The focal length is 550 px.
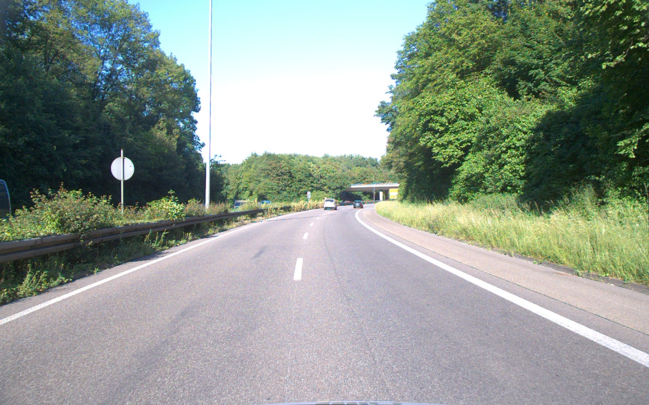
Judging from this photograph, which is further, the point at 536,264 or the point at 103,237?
the point at 536,264

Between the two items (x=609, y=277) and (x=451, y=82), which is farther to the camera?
(x=451, y=82)

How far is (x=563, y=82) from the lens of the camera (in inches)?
1180

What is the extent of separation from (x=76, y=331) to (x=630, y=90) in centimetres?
1770

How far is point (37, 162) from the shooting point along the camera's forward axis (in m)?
42.4

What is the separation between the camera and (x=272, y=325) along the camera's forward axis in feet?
22.1

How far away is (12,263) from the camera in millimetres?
9066

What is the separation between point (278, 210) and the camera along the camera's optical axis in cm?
5465

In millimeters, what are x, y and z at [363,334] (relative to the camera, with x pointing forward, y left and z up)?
(6410, -398, -1521)

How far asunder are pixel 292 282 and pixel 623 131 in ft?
40.7

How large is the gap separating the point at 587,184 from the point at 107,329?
758 inches

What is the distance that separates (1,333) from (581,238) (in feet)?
41.3

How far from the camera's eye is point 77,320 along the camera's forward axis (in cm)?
683

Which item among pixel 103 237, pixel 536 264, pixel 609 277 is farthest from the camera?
pixel 536 264

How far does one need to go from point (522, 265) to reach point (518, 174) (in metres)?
14.4

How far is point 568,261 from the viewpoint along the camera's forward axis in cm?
1377

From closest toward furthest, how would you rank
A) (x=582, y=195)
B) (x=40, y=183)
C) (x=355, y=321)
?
(x=355, y=321), (x=582, y=195), (x=40, y=183)

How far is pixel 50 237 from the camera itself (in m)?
10.2

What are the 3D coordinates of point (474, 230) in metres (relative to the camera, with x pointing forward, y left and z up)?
(21.65, -5.72, -1.17)

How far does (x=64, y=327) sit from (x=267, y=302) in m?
2.85

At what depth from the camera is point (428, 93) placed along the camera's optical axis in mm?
42089

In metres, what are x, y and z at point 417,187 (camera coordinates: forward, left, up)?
(63.61, -10.23, 1.32)

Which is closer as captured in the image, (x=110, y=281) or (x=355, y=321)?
(x=355, y=321)
